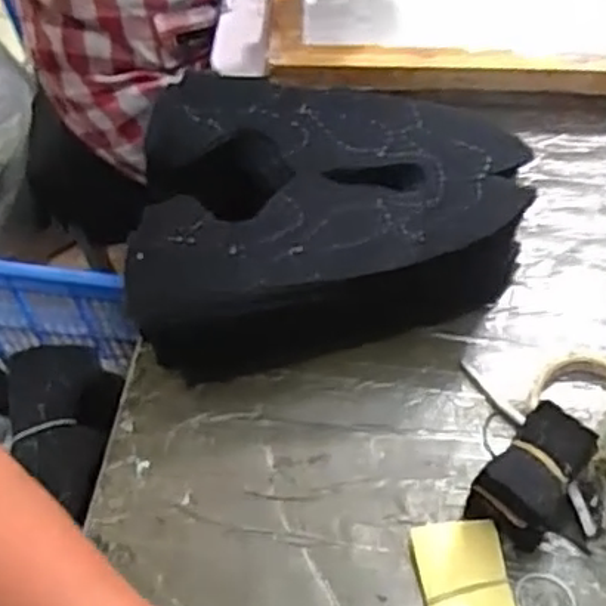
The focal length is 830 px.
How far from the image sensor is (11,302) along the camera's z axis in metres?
1.027

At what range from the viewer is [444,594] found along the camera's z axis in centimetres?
57.5

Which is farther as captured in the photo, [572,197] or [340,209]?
[572,197]

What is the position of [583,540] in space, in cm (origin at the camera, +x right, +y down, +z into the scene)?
(20.7, 17.5, 60.4)

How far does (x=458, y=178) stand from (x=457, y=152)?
0.025 meters

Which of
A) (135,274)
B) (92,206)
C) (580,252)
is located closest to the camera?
(135,274)

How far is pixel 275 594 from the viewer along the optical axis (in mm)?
597

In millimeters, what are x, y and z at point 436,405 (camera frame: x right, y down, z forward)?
(109, 83, 668)

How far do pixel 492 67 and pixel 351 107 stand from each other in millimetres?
200

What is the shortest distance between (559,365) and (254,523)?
27.5 cm

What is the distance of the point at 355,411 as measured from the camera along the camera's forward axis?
672 millimetres

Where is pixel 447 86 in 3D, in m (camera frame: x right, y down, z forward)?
(0.144, -0.215, 0.814)

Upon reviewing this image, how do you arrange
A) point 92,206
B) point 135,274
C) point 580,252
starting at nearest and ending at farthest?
point 135,274 < point 580,252 < point 92,206

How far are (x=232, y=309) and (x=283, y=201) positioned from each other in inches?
3.67

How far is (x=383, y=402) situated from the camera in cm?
67.4

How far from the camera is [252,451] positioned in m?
0.657

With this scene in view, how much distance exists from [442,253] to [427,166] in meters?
0.090

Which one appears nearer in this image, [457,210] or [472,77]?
[457,210]

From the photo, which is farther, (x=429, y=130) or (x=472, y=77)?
(x=472, y=77)

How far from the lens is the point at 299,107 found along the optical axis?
2.259ft

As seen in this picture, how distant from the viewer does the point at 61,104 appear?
99.3cm

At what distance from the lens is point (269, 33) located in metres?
0.841

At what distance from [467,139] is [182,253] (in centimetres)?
24.5
